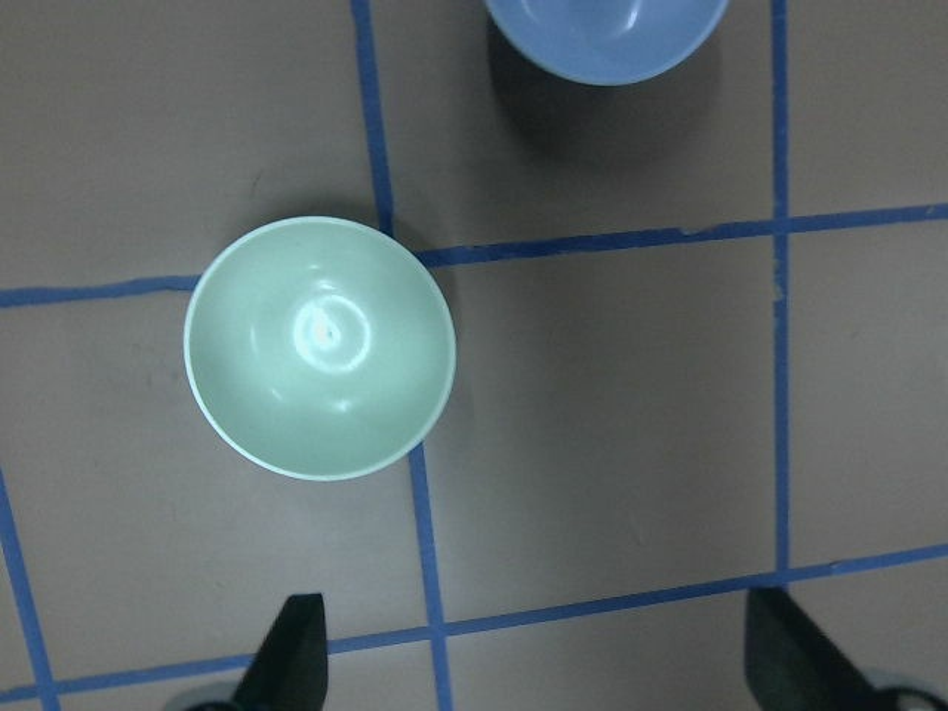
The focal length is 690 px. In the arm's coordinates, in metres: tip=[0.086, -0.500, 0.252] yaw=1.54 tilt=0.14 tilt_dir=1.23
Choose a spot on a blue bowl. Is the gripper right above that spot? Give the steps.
Blue bowl: at (608, 43)
Going straight down, the gripper lands at: (449, 403)
Gap right in the picture ~ 0.098 m
Gap up in the picture ~ 0.194 m
Picture right, in the arm's axes = (cos(yaw), sin(yaw)) = (cos(1.54), sin(1.54)) = (0.031, 1.000)
Picture up, in the arm's axes = (-sin(yaw), cos(yaw)) = (-1.000, 0.031)
Move = gap right * picture right + gap up * picture up = 0.098 * (0.031, 1.000) + 0.194 * (-1.000, 0.031) = (-0.191, 0.104) m
Target = tip + move = (0.086, -0.500) + (-0.191, 0.104) = (-0.105, -0.396) m
Distance to move = sqrt((-0.191)**2 + 0.104**2) = 0.217 m
Lined up (within 0.02 m)? 0.217 >= 0.02, so no
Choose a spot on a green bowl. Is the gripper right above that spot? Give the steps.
Green bowl: at (320, 332)
Going straight down, the gripper lands at: (449, 403)
Gap right in the picture ~ -0.070 m
Gap up in the picture ~ 0.037 m
Picture right, in the arm's axes = (cos(yaw), sin(yaw)) = (cos(1.54), sin(1.54)) = (0.031, 1.000)
Picture up, in the arm's axes = (-sin(yaw), cos(yaw)) = (-1.000, 0.031)
Move = gap right * picture right + gap up * picture up = -0.070 * (0.031, 1.000) + 0.037 * (-1.000, 0.031) = (-0.039, -0.069) m
Target = tip + move = (0.086, -0.500) + (-0.039, -0.069) = (0.047, -0.569) m
Distance to move = sqrt((-0.039)**2 + (-0.069)**2) = 0.079 m
Lined up (within 0.02 m)? 0.079 >= 0.02, so no
